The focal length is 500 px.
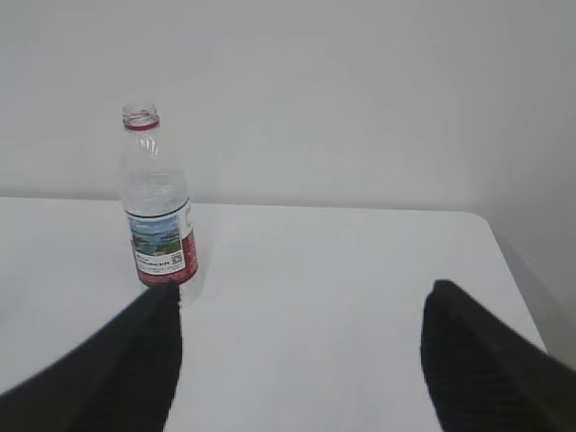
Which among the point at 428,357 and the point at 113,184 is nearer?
the point at 428,357

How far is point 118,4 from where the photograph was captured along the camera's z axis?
586mm

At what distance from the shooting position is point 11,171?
74.1 cm

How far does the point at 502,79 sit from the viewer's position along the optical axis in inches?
23.41

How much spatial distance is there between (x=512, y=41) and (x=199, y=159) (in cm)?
42.6

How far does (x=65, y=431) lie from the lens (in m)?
0.066

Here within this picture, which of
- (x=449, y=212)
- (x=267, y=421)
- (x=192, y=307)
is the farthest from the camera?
(x=449, y=212)

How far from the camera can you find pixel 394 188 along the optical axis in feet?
2.301

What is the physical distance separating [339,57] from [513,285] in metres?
0.337

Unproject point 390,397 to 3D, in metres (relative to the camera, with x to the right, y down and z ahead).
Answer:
(0.091, 0.160, 0.447)

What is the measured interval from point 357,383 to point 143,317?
395 mm

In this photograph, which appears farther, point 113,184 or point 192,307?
point 113,184

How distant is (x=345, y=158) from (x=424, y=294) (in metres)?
0.222

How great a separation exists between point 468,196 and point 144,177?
451 mm

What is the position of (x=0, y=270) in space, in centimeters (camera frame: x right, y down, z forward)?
(-33.6, 6.3, 60.0)

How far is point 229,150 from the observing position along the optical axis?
0.688 metres

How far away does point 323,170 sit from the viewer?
0.694 meters

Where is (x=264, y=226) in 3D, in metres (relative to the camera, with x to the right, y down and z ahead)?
(-0.031, 0.014, 0.669)

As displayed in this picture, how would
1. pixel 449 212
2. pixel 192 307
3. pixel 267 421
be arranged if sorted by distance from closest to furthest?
pixel 267 421
pixel 192 307
pixel 449 212

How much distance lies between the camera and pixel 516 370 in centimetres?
7.9

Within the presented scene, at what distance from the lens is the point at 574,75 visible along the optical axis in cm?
58.3

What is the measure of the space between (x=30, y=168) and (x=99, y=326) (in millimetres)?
331
